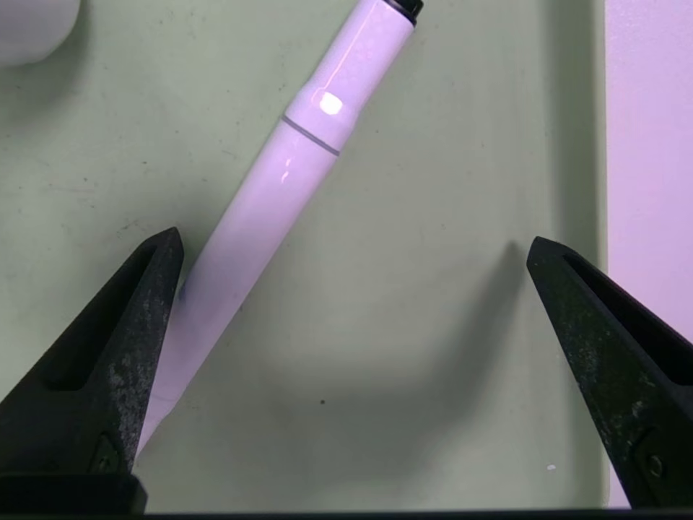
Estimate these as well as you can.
what is distance between point (416, 37) and point (286, 63)
Answer in inches.
Answer:
The 3D distance between point (416, 37) and point (286, 63) comes to 1.3 inches.
Tell me the distance from the viewpoint to point (652, 334). Answer in inches.
Answer:
The distance from the camera to point (652, 334) is 3.5 inches.
Find the distance between point (286, 63) and the camera. Answer in inches.
Answer:
In camera coordinates, point (286, 63) has a depth of 4.5 inches.
Report the depth value at the white marker @ (289, 167). Answer in inches.
Answer:
The distance between the camera and the white marker @ (289, 167) comes out to 4.2 inches.
For this image, determine the depth of point (80, 48). Answer in inches.
Answer:
The estimated depth of point (80, 48) from the camera is 4.2 inches.
